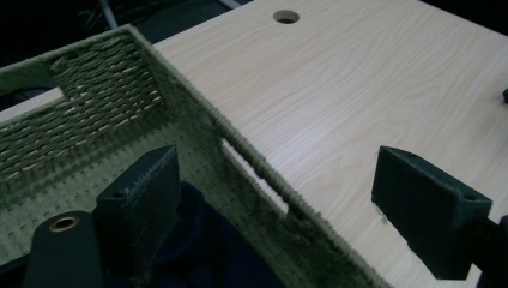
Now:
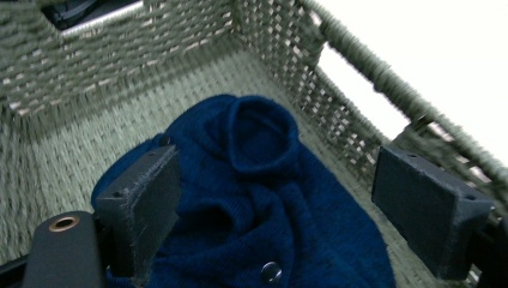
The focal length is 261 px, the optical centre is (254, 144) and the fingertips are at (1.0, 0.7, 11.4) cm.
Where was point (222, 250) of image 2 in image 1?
out of view
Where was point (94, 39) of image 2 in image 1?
[11, 132]
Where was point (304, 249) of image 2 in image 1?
out of view
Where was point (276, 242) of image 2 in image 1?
out of view
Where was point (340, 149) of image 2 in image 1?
[259, 216]
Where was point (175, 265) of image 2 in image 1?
out of view
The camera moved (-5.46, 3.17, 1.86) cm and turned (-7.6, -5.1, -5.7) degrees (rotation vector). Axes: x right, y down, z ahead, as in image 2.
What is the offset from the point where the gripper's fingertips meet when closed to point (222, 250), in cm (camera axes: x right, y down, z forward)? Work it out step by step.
Match in image 1: out of view, so can't triangulate
Depth ≈ 15.3 cm
Right of the camera = (x - centre x) * depth / focal length = (222 - 254) * 15.3 / 261 = -1.9 cm
Down from the camera = (y - centre y) * depth / focal length = (250 - 144) * 15.3 / 261 = 6.2 cm
From the fingertips = (right, down, depth) - fingertips = (-1.9, 6.2, 15.3) - (1.0, 0.7, 11.4) = (-2.9, 5.5, 3.9) cm
Is that point where the fingertips would close? no
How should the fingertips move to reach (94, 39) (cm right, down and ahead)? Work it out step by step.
Match in image 1: (11, 132)
Lens distortion: small
With the camera's turn undone = (11, 132) rotated by (7.6, 5.1, 5.7) degrees = (51, 77)
Disparity in x = 51 - 94 = -43 px
Pixels from centre = 51 - 254 = -203 px
Depth = (focal length * move right - pixels from centre * move ahead) / disparity = (261 * (-5.46) - (-203) * 1.86) / (-43) = (-1425.06 - (-377.58)) / (-43) = -1047.48 / (-43) = 24.4 cm
Right of the camera ≈ -15.1 cm
Down from the camera ≈ -9.9 cm
From the fingertips = (right, down, depth) - fingertips = (-15.1, -9.9, 24.4) - (1.0, 0.7, 11.4) = (-16.1, -10.6, 13.0) cm
Is that point where the fingertips would close? no
